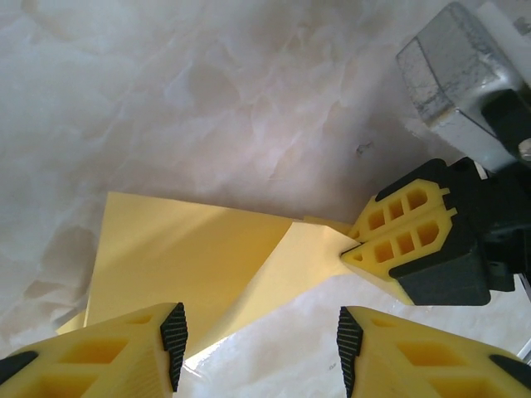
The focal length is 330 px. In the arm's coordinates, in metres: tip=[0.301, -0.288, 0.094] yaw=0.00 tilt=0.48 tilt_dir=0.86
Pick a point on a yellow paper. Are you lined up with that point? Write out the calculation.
Yellow paper: at (167, 250)
Spot straight below the gripper: (215, 256)
Error right in the picture ≈ -0.023 m
Error up in the picture ≈ 0.004 m
Picture right, in the arm's axes = (cos(yaw), sin(yaw)) = (cos(0.00), sin(0.00)) = (1.000, 0.000)
Picture up, in the arm's axes = (-sin(yaw), cos(yaw)) = (0.000, 1.000)
Move = error right * picture right + error up * picture up = -0.023 * (1.000, 0.000) + 0.004 * (0.000, 1.000) = (-0.023, 0.004) m
New position = tip + move = (0.301, -0.288) + (-0.023, 0.004) = (0.278, -0.284) m
Length of the move = sqrt((-0.023)^2 + 0.004^2) = 0.023 m
Lined up (within 0.02 m)? 0.023 >= 0.02, so no
